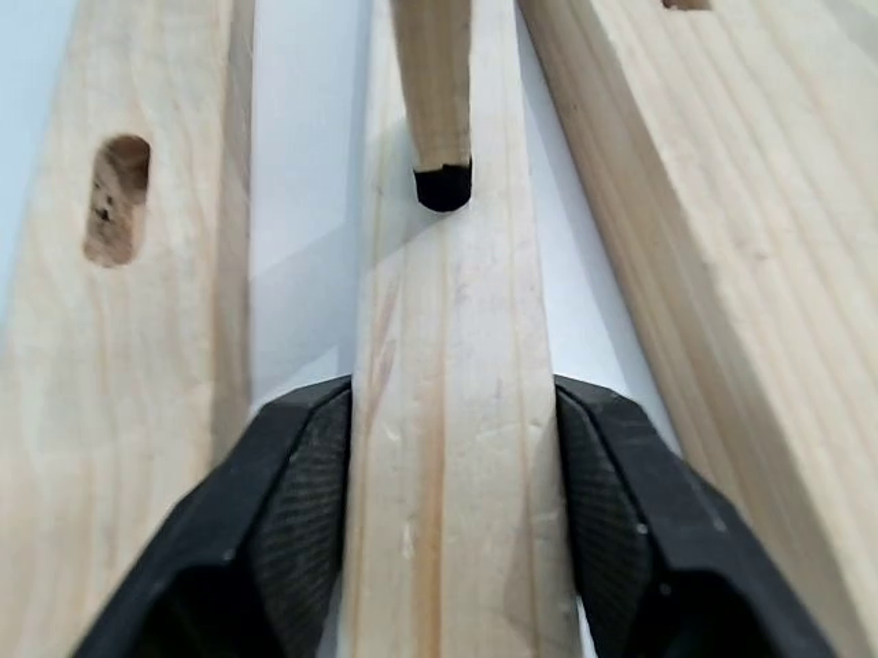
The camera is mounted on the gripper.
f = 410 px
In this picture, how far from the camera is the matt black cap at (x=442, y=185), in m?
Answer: 0.09 m
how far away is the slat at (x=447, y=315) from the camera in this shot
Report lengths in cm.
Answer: 9 cm
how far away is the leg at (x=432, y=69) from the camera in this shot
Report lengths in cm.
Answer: 7 cm
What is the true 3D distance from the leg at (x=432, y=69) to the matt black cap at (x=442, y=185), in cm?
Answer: 3 cm
